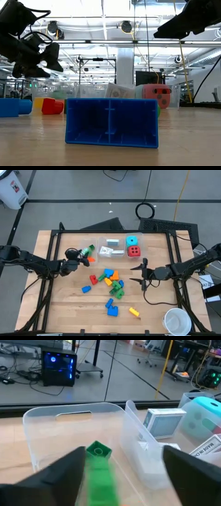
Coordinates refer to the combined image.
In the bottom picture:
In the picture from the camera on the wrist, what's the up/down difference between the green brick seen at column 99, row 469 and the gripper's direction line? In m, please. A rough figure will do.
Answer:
0.06 meters down
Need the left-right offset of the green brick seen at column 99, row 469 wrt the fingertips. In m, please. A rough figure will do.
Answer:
0.02 meters to the left
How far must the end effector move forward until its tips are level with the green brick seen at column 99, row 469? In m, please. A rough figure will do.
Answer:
Approximately 0.06 meters
